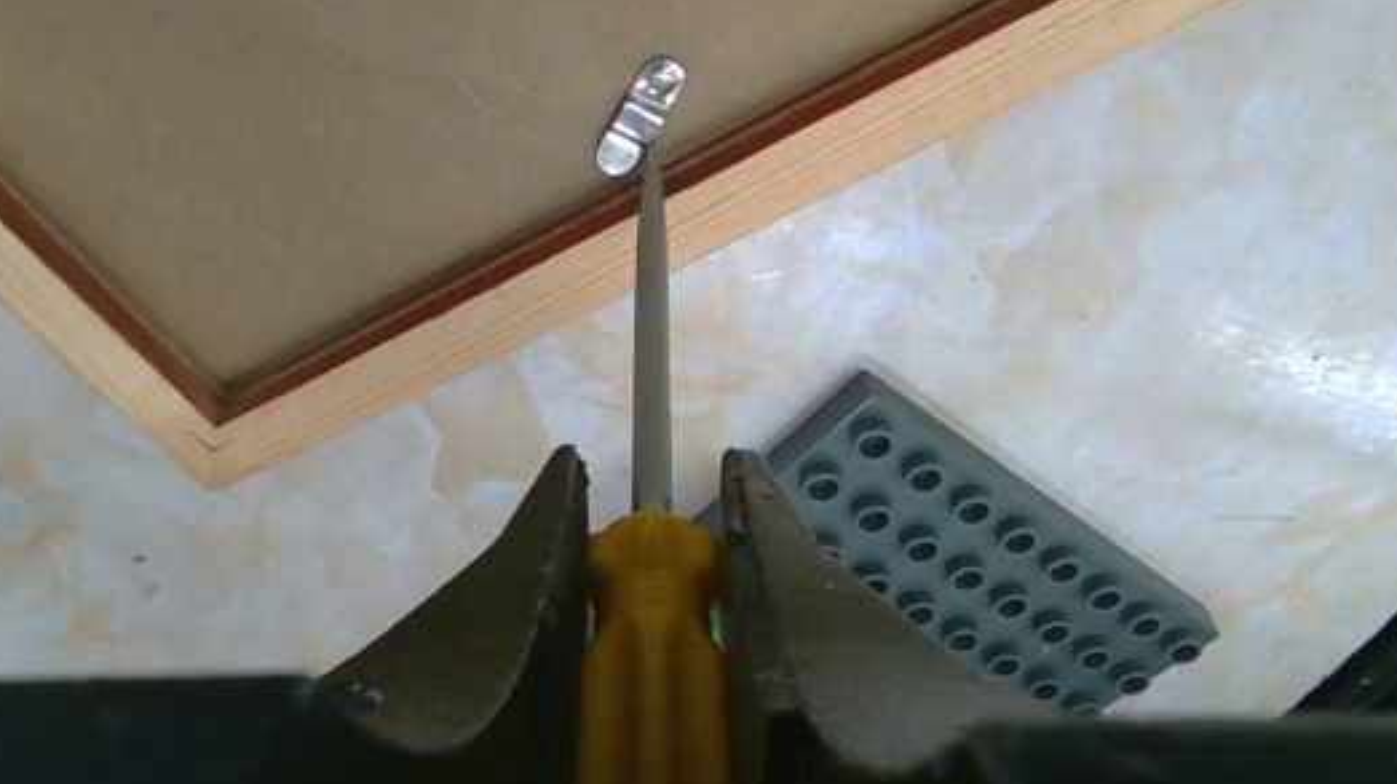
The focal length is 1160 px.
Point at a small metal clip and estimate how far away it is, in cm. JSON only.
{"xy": [640, 119], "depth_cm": 20.8}
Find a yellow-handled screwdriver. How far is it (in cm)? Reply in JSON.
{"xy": [657, 707], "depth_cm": 9.9}
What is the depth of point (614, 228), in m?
0.210
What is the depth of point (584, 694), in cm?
10.1
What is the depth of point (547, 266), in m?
0.214
